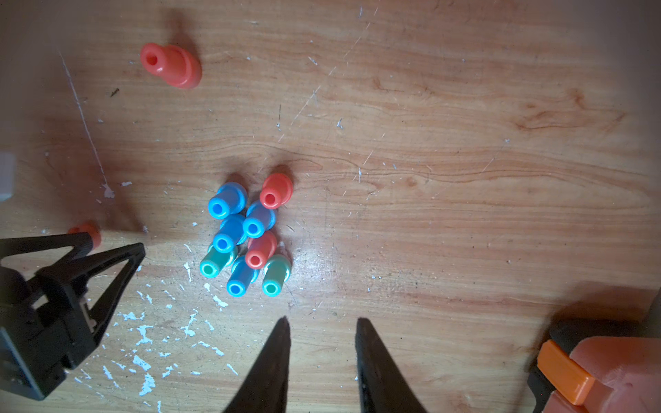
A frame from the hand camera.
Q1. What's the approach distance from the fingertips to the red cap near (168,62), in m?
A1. About 0.112m.

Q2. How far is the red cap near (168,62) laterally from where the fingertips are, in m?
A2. Left 0.104m.

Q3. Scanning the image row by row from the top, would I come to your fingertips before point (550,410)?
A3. Yes.

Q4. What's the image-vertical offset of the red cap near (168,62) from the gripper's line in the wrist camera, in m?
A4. Up 0.096m.

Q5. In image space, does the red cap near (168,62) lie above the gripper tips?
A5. Yes.

